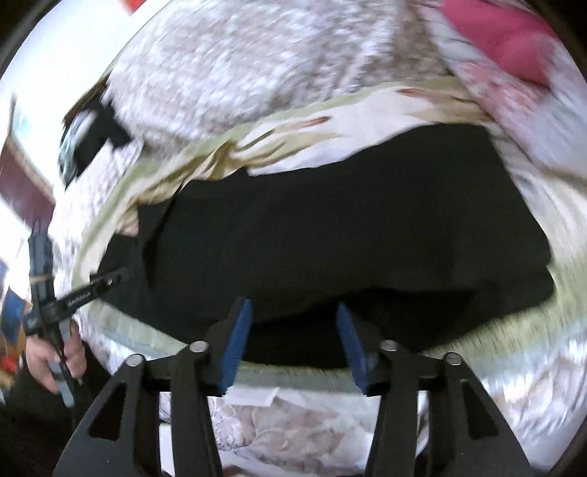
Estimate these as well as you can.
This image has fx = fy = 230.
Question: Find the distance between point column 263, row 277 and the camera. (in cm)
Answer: 16.8 centimeters

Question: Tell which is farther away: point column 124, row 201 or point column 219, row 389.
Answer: point column 124, row 201

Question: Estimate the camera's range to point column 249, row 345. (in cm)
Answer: 15.5 centimeters

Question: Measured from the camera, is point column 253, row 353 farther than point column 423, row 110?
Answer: no

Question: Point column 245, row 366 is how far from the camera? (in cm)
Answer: 15.2 centimeters

